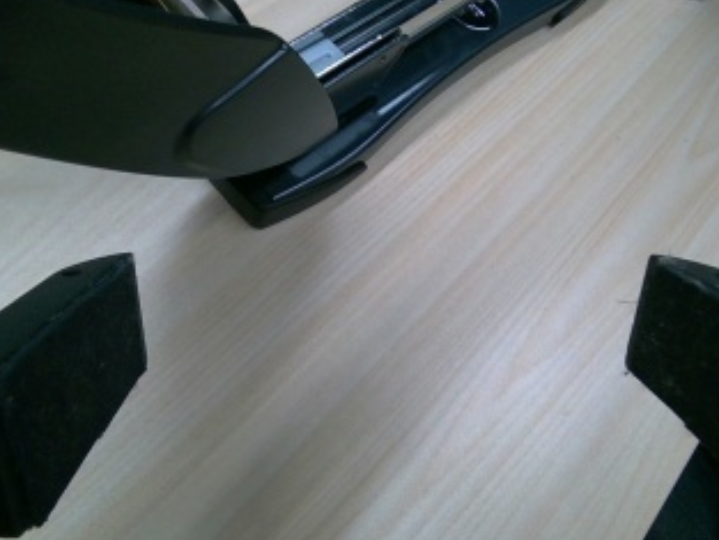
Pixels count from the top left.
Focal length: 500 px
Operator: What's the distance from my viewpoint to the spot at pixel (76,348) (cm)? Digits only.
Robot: 7
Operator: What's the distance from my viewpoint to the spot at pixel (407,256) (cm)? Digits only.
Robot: 19
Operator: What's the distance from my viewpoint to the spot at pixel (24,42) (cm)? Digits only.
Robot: 7
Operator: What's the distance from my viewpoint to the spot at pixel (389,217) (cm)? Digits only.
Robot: 19
